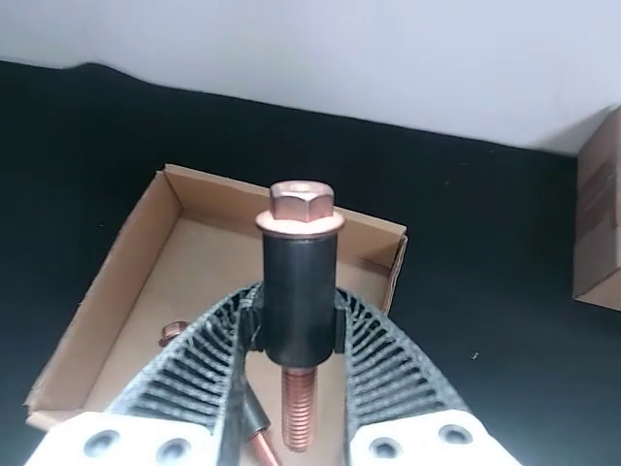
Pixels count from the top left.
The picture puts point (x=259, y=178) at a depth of 13in.
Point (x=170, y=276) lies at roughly 11in from the camera.
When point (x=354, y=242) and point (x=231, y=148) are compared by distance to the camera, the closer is point (x=354, y=242).
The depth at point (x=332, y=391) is 10in.
